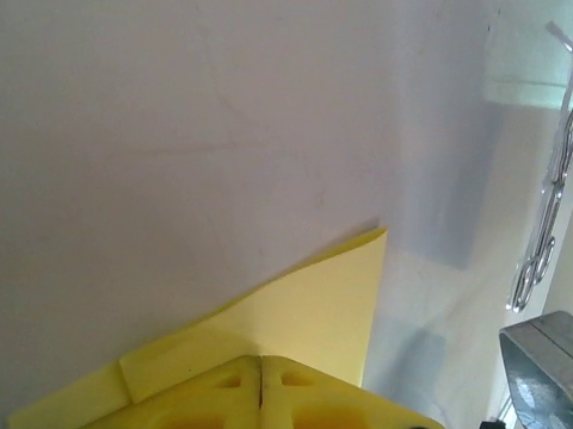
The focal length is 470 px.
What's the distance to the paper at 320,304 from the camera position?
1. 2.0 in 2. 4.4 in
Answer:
2
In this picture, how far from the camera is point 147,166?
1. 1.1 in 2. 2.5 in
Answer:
2
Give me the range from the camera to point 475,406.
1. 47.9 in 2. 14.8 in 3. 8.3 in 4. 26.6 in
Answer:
2
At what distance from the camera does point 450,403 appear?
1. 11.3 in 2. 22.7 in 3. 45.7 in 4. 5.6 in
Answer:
1
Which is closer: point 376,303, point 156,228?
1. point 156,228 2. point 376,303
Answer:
1
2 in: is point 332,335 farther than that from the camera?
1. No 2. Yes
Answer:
2
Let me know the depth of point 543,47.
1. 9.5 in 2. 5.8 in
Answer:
1
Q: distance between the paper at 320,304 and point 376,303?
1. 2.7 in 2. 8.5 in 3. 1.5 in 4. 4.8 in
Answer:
3
